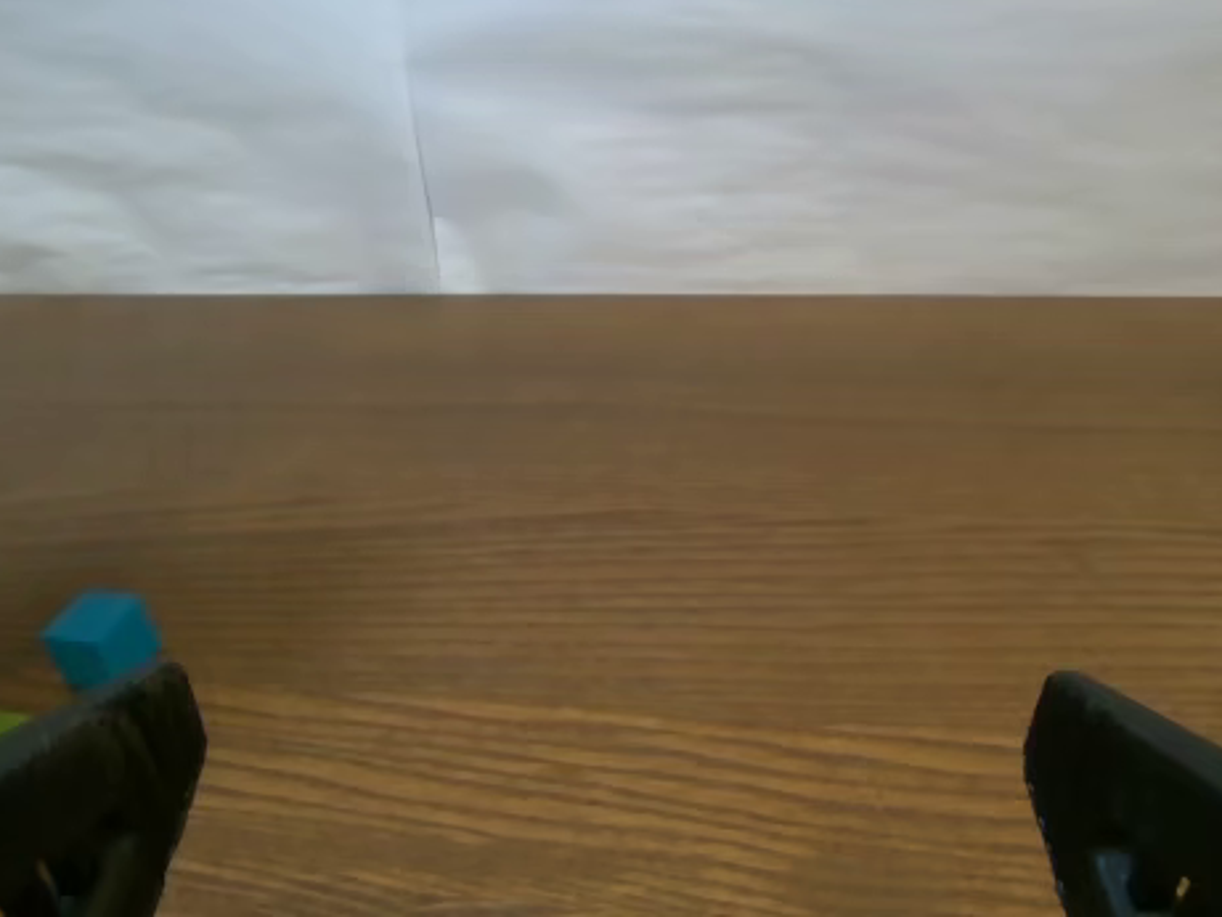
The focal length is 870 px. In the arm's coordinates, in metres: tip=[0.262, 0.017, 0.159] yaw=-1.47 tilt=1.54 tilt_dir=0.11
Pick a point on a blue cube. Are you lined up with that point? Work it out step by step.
Blue cube: at (102, 637)
Where the gripper would land, going straight down: below the picture
Error right in the picture ≈ -0.207 m
Error up in the picture ≈ 0.176 m
Picture right, in the arm's axes = (cos(yaw), sin(yaw)) = (cos(-1.47), sin(-1.47)) = (0.101, -0.995)
Picture up, in the arm's axes = (-sin(yaw), cos(yaw)) = (0.995, 0.101)
Move = error right × picture right + error up × picture up = -0.207 × (0.101, -0.995) + 0.176 × (0.995, 0.101) = (0.154, 0.224) m
Goal = tip + move = (0.262, 0.017) + (0.154, 0.224) = (0.416, 0.241) m
Distance to move = √(0.154² + 0.224²) = 0.272 m
Lined up (within 0.02 m)? 0.272 ≥ 0.02, so no
